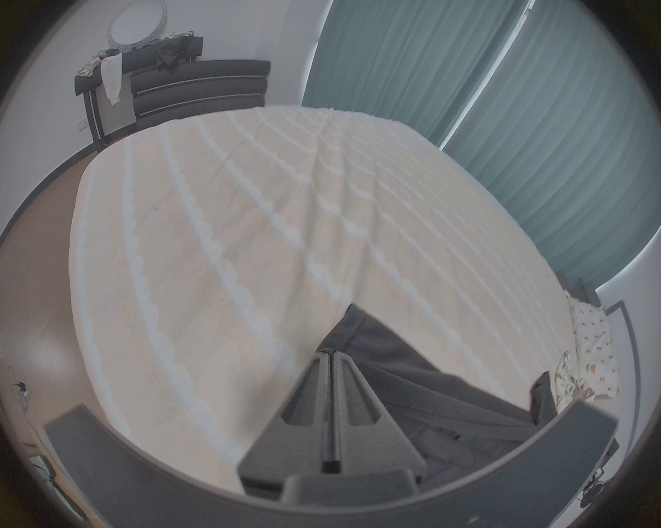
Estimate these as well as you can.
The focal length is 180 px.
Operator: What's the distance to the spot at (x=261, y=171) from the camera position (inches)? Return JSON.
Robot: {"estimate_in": 9.3}
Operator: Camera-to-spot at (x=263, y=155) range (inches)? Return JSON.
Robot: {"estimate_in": 10.4}
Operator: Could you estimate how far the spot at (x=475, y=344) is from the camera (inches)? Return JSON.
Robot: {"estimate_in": 7.3}
